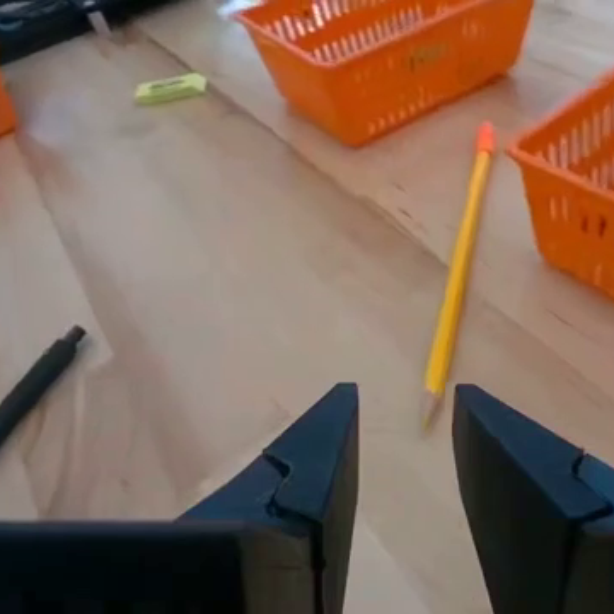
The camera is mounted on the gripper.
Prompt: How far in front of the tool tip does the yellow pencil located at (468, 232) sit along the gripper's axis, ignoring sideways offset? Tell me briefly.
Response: 15.0 cm in the pointing direction.

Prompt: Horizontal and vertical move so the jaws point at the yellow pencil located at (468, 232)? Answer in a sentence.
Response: Shift it 3.8 cm right and 0.1 cm up.

